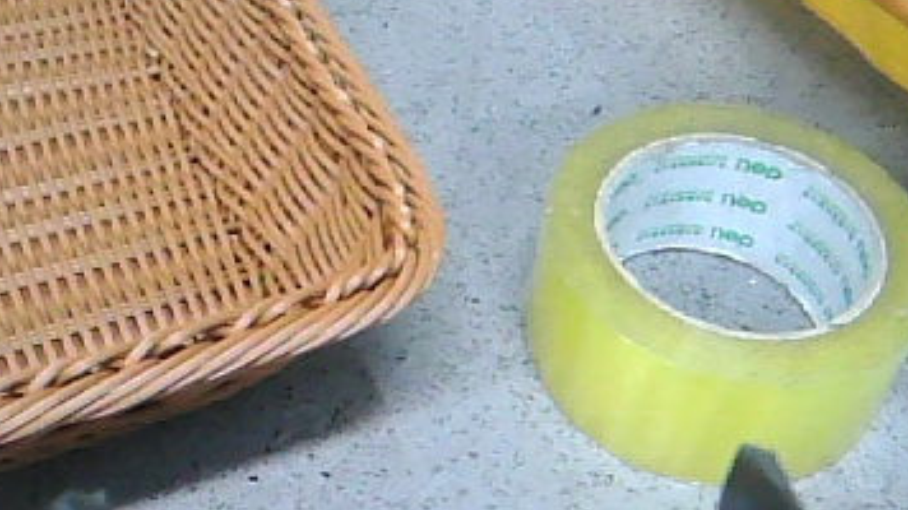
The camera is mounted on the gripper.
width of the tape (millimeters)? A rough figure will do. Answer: 101 mm, roughly.
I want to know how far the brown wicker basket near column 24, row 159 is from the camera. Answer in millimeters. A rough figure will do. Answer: Maybe 400 mm.
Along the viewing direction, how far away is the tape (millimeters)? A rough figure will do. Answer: Its depth is about 389 mm.
